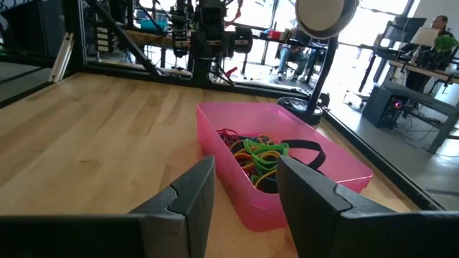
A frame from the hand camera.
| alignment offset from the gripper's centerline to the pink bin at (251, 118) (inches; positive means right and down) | [1.4, 3.9] |
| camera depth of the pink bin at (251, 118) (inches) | 19.5 |
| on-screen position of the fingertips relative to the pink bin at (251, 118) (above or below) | below |
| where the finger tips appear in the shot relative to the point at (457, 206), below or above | above |
